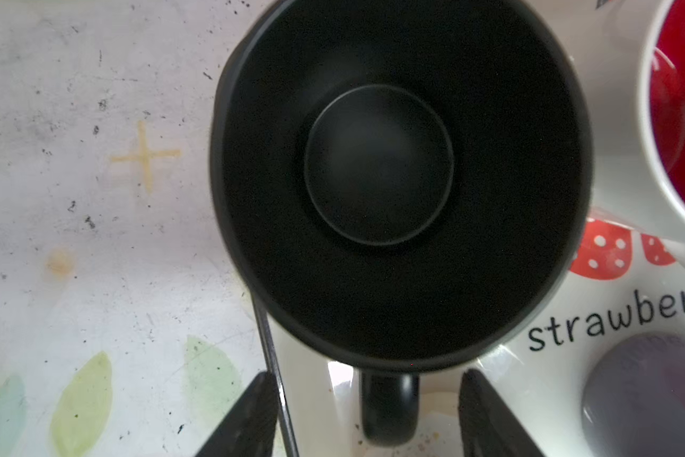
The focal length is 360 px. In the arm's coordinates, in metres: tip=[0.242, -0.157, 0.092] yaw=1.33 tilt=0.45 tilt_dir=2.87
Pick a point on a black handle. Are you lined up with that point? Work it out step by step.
Black handle: at (389, 407)
Where the gripper would land: (367, 395)
Gap right in the image ~ 0.006 m
Gap up in the image ~ -0.004 m
Image right, in the arm's axes = (cos(yaw), sin(yaw)) = (cos(1.33), sin(1.33)) = (0.238, 0.971)
Image up, in the arm's axes = (-sin(yaw), cos(yaw)) = (-0.971, 0.238)
Move = gap right * image right + gap up * image up = 0.006 * (0.238, 0.971) + (-0.004) * (-0.971, 0.238) = (0.005, 0.005) m
Goal = tip + move = (0.242, -0.157) + (0.005, 0.005) = (0.247, -0.152) m
Length of the move = sqrt(0.005**2 + 0.005**2) = 0.007 m
Lined up (within 0.02 m)? 0.007 < 0.02, so yes
